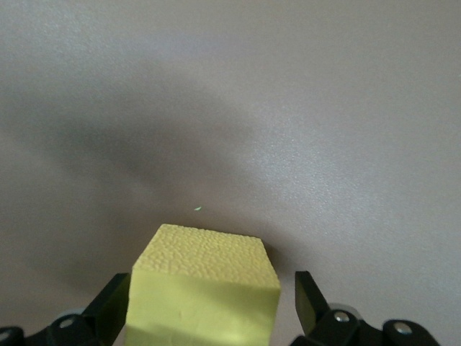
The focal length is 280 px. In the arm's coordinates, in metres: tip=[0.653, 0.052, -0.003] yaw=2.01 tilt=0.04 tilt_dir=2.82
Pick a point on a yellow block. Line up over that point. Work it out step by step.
Yellow block: at (205, 286)
Going straight down, the gripper lands at: (213, 275)
Offset right in the picture ~ -0.001 m
Offset up in the picture ~ 0.022 m, after correcting for the viewing angle (in raw pixels, the point is below the landing spot)
Picture right, in the arm's axes = (cos(yaw), sin(yaw)) = (cos(2.01), sin(2.01)) = (-0.425, 0.905)
Picture up, in the arm's axes = (-sin(yaw), cos(yaw)) = (-0.905, -0.425)
Move = offset right * picture right + offset up * picture up = -0.001 * (-0.425, 0.905) + 0.022 * (-0.905, -0.425) = (-0.019, -0.010) m
Goal = tip + move = (0.653, 0.052) + (-0.019, -0.010) = (0.634, 0.042) m
Length of the move = sqrt((-0.019)**2 + (-0.010)**2) = 0.021 m
Lined up to begin with (within 0.02 m)? 0.021 >= 0.02, so no
